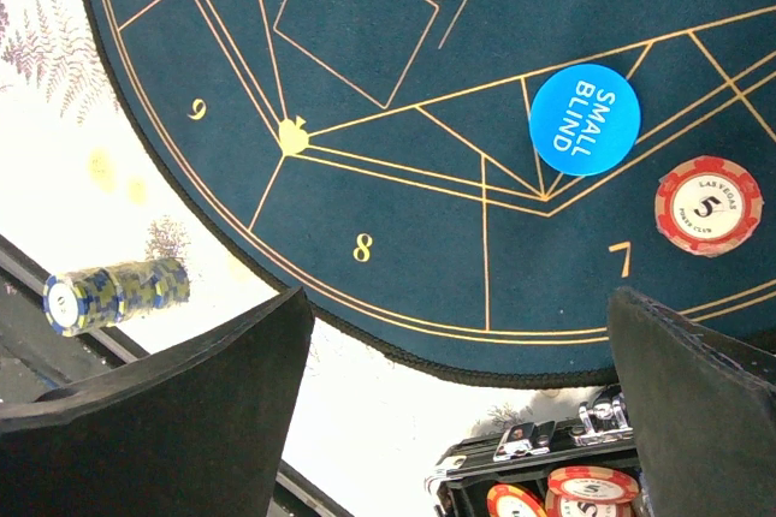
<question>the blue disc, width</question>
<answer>2in</answer>
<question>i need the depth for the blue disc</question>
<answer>9in</answer>
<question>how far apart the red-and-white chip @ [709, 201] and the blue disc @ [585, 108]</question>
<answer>3in</answer>
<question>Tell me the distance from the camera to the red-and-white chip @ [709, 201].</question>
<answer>8in</answer>
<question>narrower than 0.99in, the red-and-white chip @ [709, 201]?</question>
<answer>no</answer>
